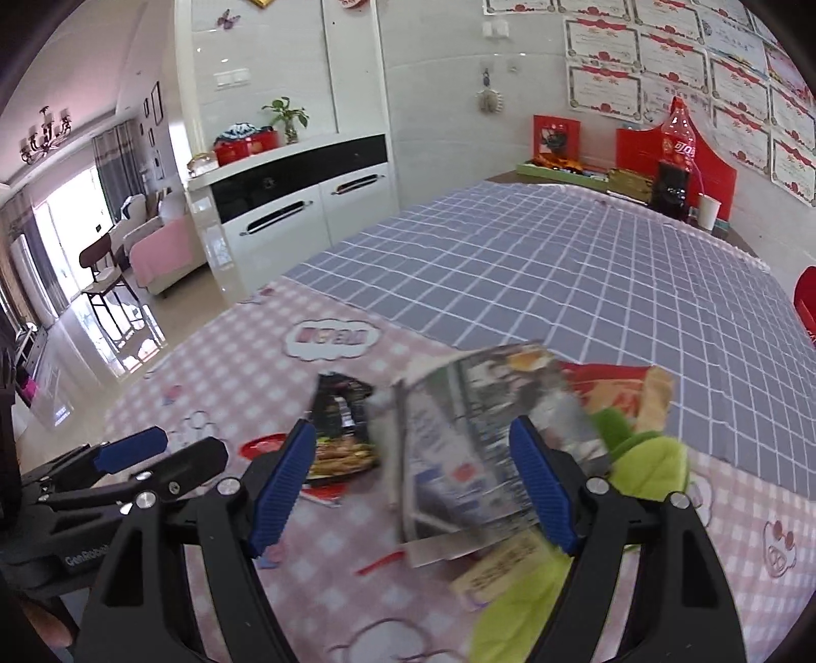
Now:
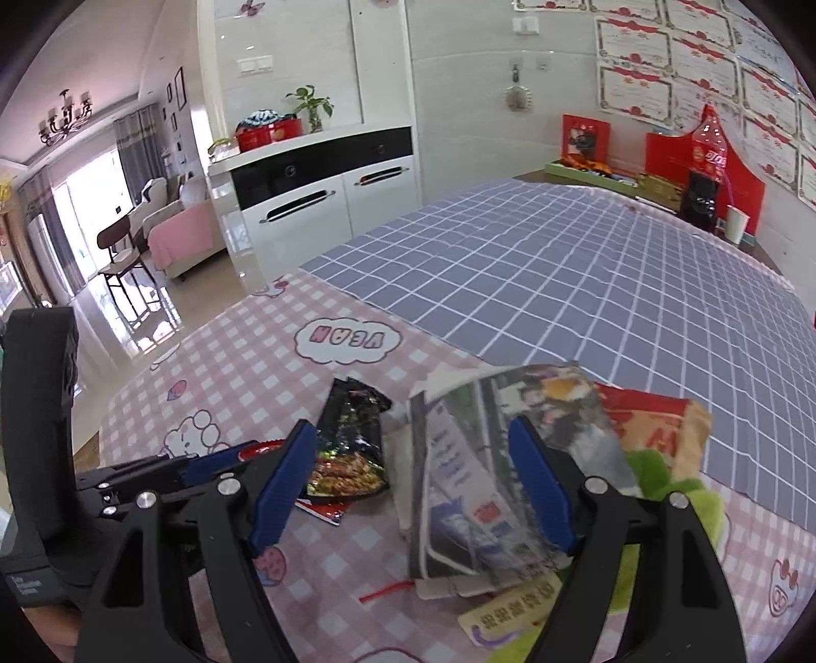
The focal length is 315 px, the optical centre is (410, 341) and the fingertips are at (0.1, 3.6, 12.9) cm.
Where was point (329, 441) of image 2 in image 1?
[319, 430]
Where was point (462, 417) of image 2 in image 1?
[439, 396]
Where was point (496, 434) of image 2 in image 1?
[469, 406]
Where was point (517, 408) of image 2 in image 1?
[486, 382]
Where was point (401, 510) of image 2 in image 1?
[389, 485]
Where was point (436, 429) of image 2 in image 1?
[415, 408]
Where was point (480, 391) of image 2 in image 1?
[453, 372]
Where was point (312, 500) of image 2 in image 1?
[308, 484]
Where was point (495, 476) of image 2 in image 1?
[470, 441]
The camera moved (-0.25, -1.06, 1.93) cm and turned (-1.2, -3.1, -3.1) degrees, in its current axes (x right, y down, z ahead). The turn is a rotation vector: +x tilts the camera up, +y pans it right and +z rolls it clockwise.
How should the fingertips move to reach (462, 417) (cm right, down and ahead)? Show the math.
Match in image 1: (439, 396)
Lens distortion: small
With the camera's turn undone = (439, 396) rotated by (1.2, 3.1, 3.1) degrees = (453, 391)
Shift in y = 391 - 417 = -26 px
Pixels from centre = 391 - 341 = 50 px
Depth = (focal length · move down - pixels from centre · move ahead) / shift = (315 · (-1.06) - 50 · 1.93) / (-26) = (-333.9 - 96.5) / (-26) = -430.4 / (-26) = 16.6 cm
Right of the camera = (x - centre x) · depth / focal length = (462 - 410) · 16.6 / 315 = 2.7 cm
Down from the camera = (y - centre y) · depth / focal length = (417 - 341) · 16.6 / 315 = 4.0 cm
From the fingertips = (right, down, depth) - fingertips = (2.7, 4.0, 16.6) - (0.1, 3.6, 12.9) = (2.6, 0.4, 3.7) cm
Is that point where the fingertips would close? no
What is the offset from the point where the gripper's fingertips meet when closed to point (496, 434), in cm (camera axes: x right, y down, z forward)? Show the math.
Match in image 1: (469, 406)
Lens distortion: too large to triangulate
Depth ≈ 13.3 cm
Right of the camera ≈ 3.9 cm
Down from the camera ≈ 4.2 cm
From the fingertips = (right, down, depth) - fingertips = (3.9, 4.2, 13.3) - (0.1, 3.6, 12.9) = (3.8, 0.6, 0.4) cm
Is that point where the fingertips would close? maybe
